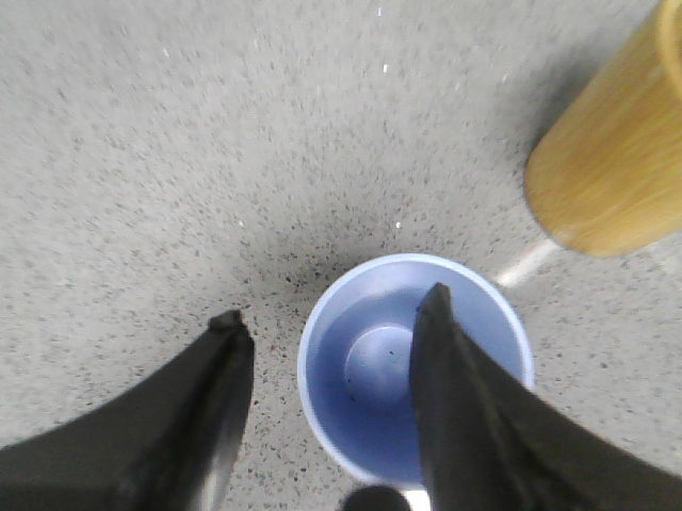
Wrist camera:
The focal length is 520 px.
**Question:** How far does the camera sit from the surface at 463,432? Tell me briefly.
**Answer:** Close to 3.6 inches.

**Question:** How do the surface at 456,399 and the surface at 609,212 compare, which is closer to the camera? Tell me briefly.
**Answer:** The surface at 456,399 sits closer.

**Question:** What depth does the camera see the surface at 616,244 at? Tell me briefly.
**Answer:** It's 10.5 inches away.

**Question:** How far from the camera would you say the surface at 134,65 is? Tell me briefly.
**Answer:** 12.8 inches from the camera.

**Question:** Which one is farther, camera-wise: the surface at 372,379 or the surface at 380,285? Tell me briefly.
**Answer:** I think the surface at 372,379.

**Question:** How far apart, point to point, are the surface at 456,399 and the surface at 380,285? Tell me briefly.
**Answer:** It comes to 4.2 inches.

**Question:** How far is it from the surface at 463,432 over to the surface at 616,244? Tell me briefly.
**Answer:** ~8.4 inches

